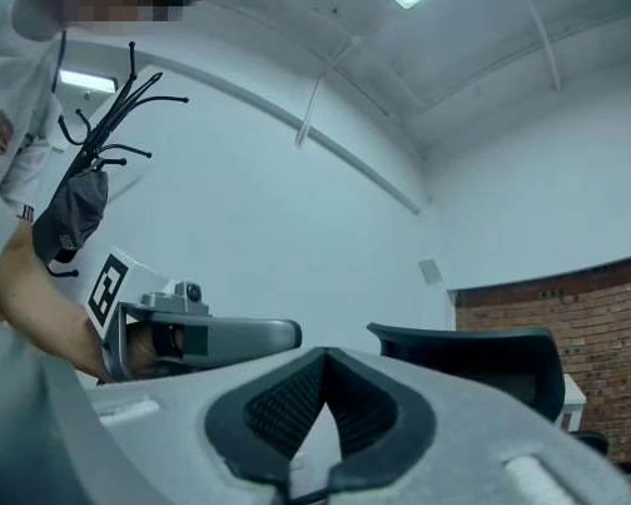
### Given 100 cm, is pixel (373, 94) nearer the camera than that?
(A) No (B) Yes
A

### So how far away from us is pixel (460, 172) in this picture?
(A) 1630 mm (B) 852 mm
A

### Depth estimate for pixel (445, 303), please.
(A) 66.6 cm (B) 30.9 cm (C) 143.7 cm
C

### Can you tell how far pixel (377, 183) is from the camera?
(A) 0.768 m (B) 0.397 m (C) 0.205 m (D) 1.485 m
D

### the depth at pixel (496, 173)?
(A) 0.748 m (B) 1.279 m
B

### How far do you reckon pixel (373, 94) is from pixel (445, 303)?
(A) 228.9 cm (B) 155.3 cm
A

